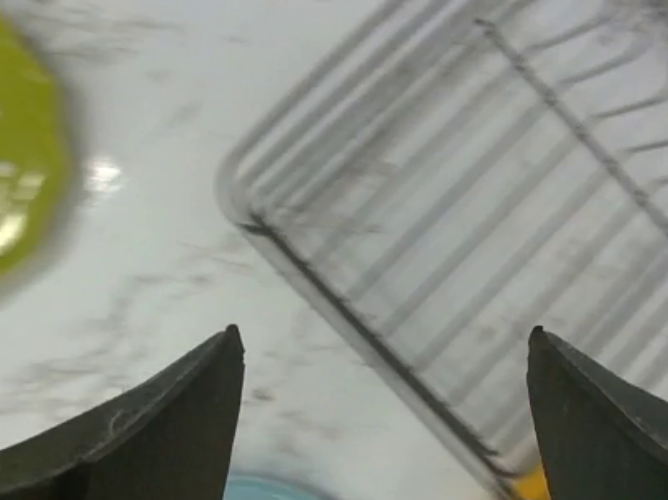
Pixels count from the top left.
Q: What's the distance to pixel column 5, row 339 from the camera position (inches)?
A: Approx. 15.5 in
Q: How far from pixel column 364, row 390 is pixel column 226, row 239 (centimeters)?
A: Approx. 12.9 cm
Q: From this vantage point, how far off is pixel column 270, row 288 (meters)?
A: Approx. 0.409 m
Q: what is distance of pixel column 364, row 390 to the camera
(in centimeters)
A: Approx. 41.0 cm
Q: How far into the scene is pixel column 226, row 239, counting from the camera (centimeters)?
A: Approx. 40.9 cm
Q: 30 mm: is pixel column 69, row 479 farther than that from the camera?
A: Yes
